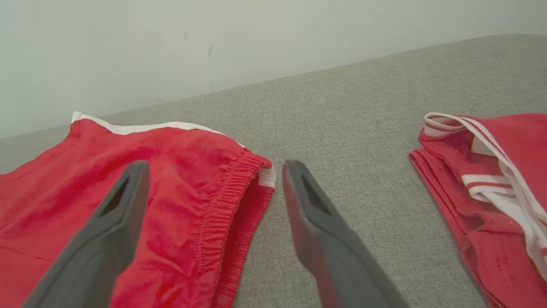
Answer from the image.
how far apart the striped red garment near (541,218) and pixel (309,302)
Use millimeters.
123mm
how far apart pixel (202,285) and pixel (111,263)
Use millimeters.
110mm
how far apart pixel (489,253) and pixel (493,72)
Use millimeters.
235mm
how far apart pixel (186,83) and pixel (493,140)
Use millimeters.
475mm
